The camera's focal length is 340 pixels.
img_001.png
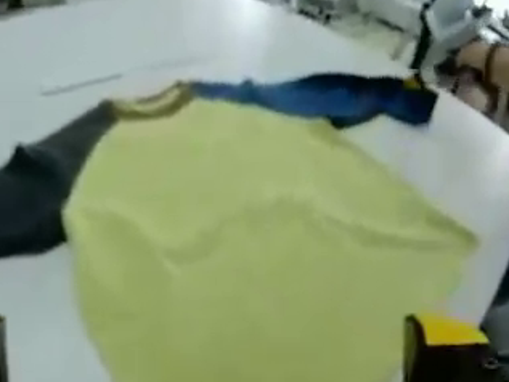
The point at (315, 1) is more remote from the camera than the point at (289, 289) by 2.73 m.
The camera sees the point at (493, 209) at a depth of 0.38 m.
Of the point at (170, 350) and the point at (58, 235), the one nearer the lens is the point at (170, 350).
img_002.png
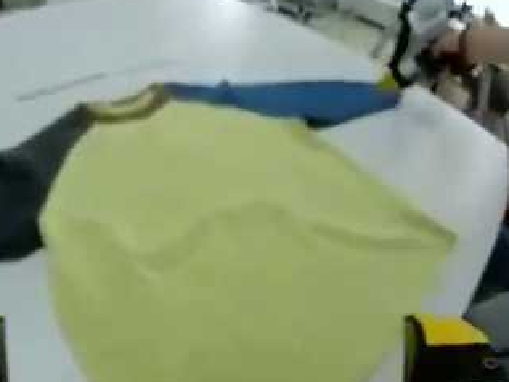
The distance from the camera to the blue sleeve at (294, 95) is 0.51 m.
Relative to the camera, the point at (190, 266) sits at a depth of 0.27 m.
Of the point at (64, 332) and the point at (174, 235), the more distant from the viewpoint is the point at (174, 235).
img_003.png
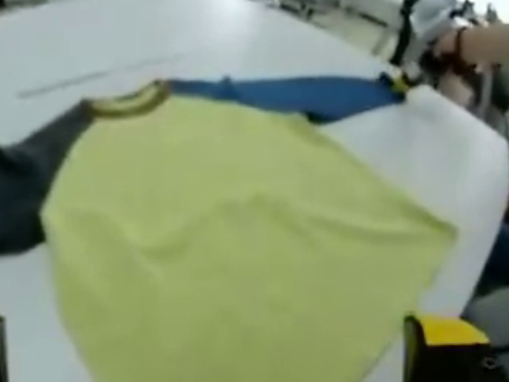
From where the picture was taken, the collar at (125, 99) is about 0.41 m away.
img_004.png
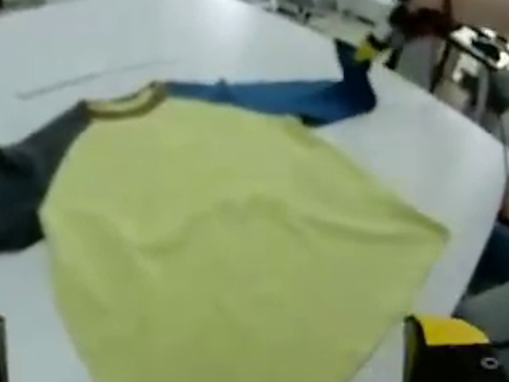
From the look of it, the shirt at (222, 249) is 0.29 m from the camera.
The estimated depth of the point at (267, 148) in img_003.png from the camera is 0.39 m.
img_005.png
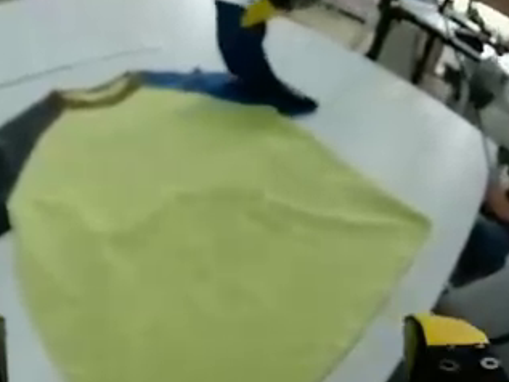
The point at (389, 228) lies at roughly 0.34 m from the camera.
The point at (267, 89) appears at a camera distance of 0.47 m.
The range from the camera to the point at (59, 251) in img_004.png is 0.25 m.
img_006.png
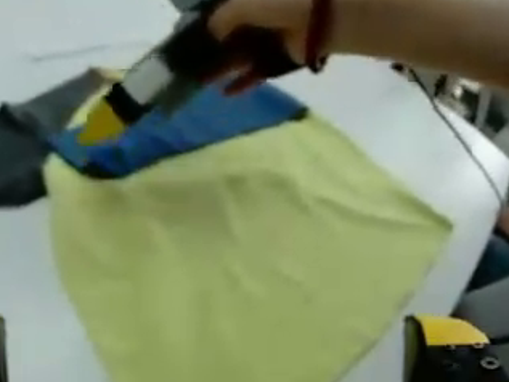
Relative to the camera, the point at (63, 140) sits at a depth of 0.29 m.
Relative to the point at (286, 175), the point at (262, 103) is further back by 0.09 m.
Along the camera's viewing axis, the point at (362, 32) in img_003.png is 3.43 m out.
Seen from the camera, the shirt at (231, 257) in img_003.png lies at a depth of 0.28 m.
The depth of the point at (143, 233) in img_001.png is 0.27 m.
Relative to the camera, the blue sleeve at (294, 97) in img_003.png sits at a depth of 0.50 m.
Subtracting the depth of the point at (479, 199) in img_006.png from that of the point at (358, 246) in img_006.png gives -0.13 m.
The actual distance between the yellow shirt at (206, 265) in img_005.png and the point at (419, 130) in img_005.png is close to 0.45 m.
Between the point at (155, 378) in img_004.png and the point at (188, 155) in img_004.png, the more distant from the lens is the point at (188, 155) in img_004.png.
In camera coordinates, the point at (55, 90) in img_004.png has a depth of 0.43 m.
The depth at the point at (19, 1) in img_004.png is 2.89 m.
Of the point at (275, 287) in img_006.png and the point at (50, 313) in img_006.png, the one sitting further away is the point at (275, 287) in img_006.png.
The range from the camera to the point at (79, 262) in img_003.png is 0.24 m.
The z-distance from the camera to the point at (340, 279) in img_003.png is 0.28 m.
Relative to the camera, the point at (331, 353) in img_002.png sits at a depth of 0.23 m.
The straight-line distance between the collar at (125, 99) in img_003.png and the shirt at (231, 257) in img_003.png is 0.27 m.
